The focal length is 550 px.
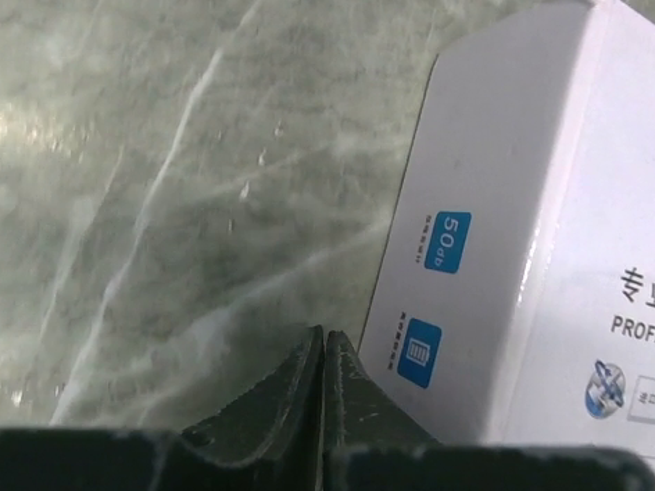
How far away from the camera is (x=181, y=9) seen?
139 mm

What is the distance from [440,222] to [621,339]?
0.171 feet

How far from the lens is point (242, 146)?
148 millimetres

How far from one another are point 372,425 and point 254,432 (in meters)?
0.02

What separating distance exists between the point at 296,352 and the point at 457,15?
11.8 cm

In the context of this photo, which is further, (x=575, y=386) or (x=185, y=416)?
(x=185, y=416)

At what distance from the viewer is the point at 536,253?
11.4 centimetres

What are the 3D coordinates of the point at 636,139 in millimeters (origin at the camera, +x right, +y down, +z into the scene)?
(70, -24, 122)

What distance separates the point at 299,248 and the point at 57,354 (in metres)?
0.07

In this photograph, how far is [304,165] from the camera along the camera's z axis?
0.509ft

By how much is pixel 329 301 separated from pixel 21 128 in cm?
8.9

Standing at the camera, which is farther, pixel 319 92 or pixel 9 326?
pixel 319 92

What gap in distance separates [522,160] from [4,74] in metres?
0.12

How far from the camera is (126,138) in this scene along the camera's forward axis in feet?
0.45

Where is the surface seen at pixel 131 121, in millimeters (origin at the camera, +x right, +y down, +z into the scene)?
(-48, -30, 136)

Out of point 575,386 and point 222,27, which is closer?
point 575,386

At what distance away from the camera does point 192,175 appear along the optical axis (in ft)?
0.47

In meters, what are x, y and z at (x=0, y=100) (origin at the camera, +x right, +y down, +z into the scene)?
(-0.073, -0.032, 0.126)

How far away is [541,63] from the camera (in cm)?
12.4

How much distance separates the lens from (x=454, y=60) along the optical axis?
0.519 feet

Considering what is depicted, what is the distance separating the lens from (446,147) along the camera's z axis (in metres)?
0.15
